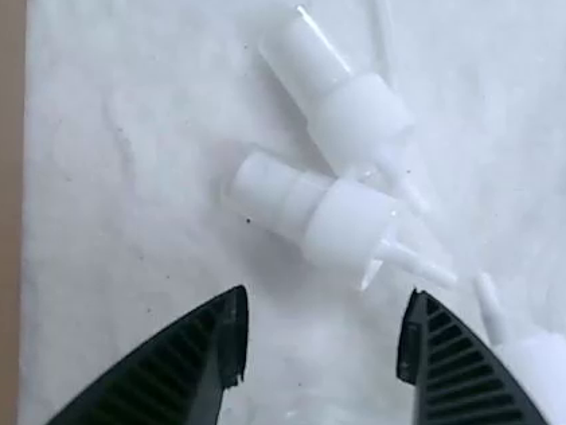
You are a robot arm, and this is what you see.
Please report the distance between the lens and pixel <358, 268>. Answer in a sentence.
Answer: In this image, the depth of pixel <358, 268> is roughly 0.146 metres.
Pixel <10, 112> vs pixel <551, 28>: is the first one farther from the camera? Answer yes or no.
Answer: No
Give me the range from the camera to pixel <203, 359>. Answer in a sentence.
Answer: Pixel <203, 359> has a depth from the camera of 0.113 metres.
